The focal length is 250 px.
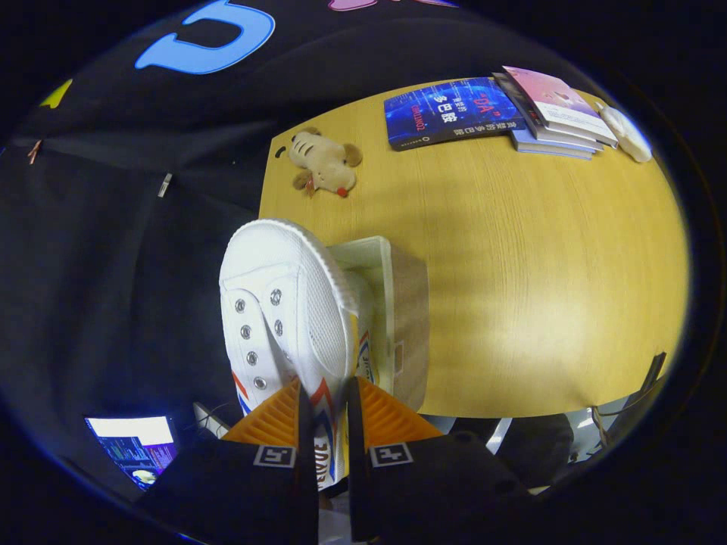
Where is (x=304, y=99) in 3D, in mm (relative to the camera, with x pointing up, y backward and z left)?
(648, -598, 162)

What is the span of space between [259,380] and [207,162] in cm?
109.0

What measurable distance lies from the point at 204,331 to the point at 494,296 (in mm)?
1018

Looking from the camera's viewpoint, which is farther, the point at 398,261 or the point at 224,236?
the point at 224,236

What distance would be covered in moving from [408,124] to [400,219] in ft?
0.76

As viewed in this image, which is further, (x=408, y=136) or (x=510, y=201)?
(x=408, y=136)

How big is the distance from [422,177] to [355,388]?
1.414 feet

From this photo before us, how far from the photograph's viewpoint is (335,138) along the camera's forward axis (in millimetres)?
563

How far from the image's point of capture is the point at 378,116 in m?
0.50

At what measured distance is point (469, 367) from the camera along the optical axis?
1.138ft

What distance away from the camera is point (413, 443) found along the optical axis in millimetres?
68

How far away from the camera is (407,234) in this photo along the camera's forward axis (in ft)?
1.43

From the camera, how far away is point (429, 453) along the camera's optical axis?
0.199ft

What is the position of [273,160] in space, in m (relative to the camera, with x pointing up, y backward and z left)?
(0.429, -0.699, 0.282)

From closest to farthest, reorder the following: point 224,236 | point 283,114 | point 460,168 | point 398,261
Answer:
point 398,261 → point 460,168 → point 283,114 → point 224,236

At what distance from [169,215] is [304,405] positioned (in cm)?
105.3

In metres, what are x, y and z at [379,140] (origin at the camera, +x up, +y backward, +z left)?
(0.344, -0.491, -0.045)

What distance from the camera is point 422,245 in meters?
0.42

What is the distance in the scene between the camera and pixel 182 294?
793 mm

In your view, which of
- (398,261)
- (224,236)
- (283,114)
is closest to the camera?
(398,261)

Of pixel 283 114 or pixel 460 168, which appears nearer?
pixel 460 168

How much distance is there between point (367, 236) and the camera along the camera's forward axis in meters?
0.47

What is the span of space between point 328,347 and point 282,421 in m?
0.05
